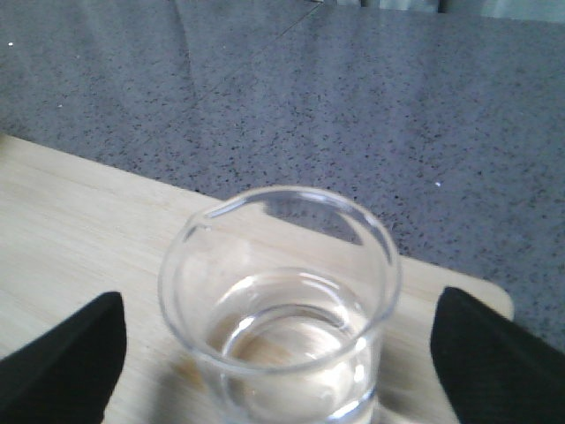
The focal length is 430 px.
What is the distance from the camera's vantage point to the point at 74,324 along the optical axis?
8.6cm

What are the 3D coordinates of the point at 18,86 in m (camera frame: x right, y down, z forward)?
(-0.213, -0.093, 0.347)

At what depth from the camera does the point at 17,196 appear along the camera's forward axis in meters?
0.207

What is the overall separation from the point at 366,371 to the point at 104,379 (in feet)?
0.235

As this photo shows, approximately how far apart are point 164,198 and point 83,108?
0.515 ft

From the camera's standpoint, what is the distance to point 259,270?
16.3 centimetres

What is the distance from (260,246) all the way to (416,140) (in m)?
0.129

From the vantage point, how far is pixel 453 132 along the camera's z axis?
0.844ft

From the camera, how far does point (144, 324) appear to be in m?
0.093

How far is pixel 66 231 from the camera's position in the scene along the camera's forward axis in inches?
7.35

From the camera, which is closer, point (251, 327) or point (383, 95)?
point (251, 327)

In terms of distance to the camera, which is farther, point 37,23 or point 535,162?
point 37,23

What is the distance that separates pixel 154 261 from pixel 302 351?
70 millimetres

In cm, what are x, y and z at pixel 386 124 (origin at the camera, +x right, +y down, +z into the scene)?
(6.2, -4.8, 26.9)

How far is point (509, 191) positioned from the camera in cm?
21.5

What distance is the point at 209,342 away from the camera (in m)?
0.138

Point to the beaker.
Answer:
[280,304]

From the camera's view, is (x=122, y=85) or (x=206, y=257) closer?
(x=206, y=257)
